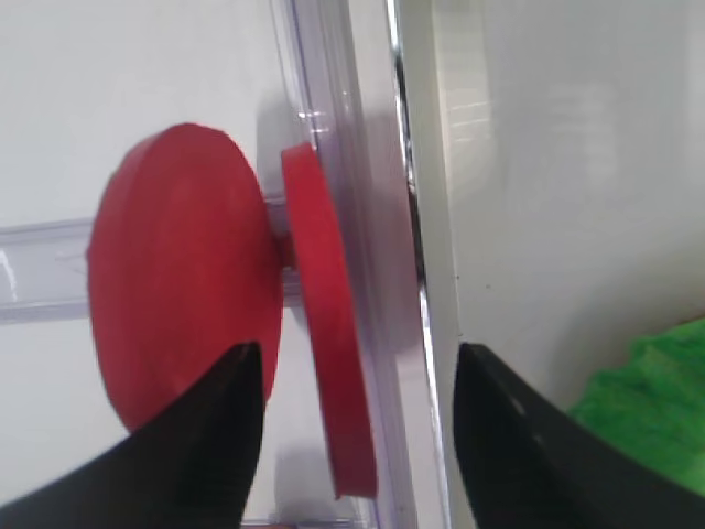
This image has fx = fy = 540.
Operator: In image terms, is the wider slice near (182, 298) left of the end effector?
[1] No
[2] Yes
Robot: [2]
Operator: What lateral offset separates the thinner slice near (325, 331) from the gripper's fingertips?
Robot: Left 0.006 m.
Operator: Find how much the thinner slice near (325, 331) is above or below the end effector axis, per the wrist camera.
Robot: Up 0.020 m.
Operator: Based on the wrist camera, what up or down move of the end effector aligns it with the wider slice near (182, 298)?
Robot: Up 0.018 m.
